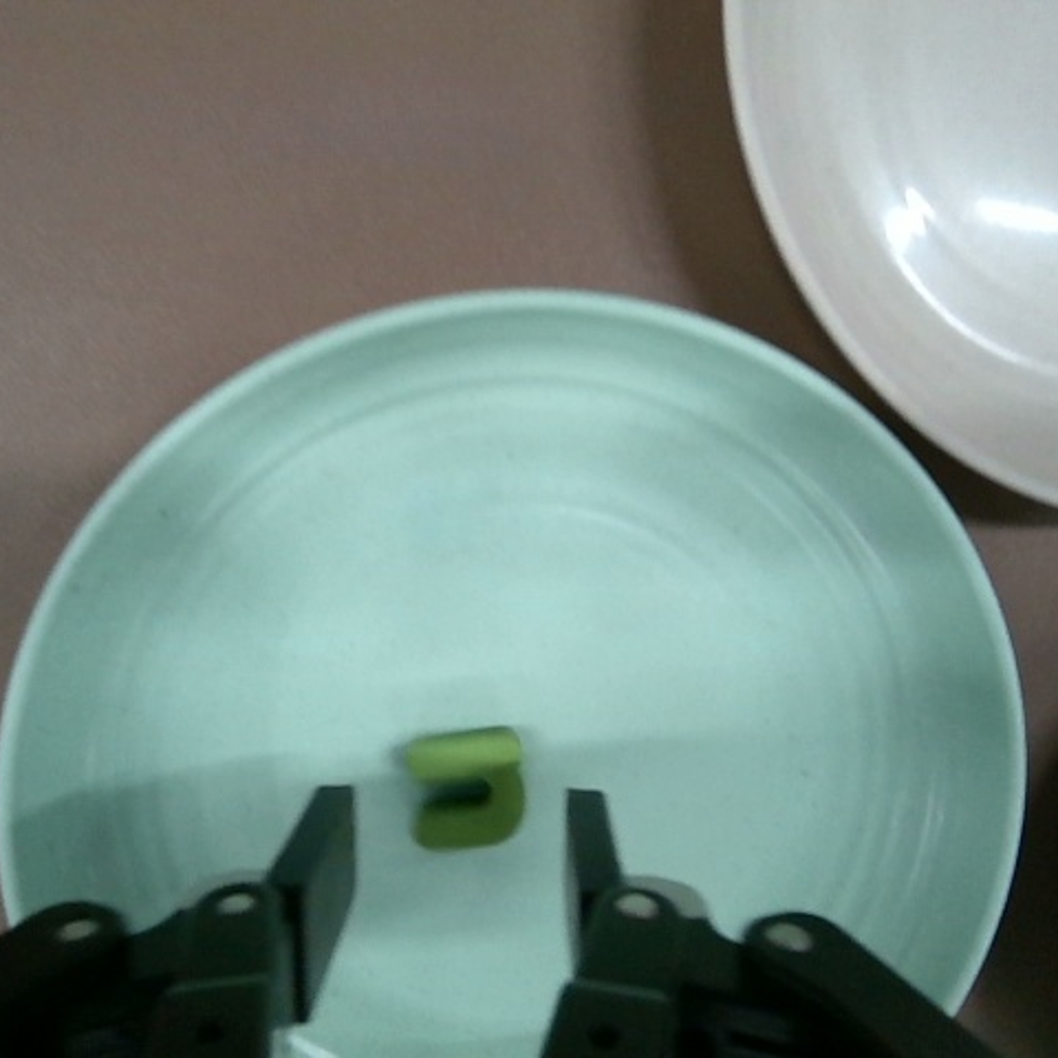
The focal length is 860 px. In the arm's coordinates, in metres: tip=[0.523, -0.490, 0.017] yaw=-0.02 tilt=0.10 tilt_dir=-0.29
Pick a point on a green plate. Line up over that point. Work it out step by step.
Green plate: at (241, 552)
Where the gripper would land: (455, 827)
Gap right in the picture ≈ -0.040 m
Gap up in the picture ≈ 0.059 m
Picture right, in the arm's axes = (cos(yaw), sin(yaw)) = (cos(-0.02), sin(-0.02)) = (1.000, -0.020)
Picture up, in the arm's axes = (-sin(yaw), cos(yaw)) = (0.020, 1.000)
Move = gap right × picture right + gap up × picture up = -0.040 × (1.000, -0.020) + 0.059 × (0.020, 1.000) = (-0.039, 0.060) m
Goal = tip + move = (0.523, -0.490) + (-0.039, 0.060) = (0.484, -0.430) m
Distance to move = √((-0.039)² + 0.060²) = 0.072 m
Lined up already (within 0.02 m)? 0.072 ≥ 0.02, so no
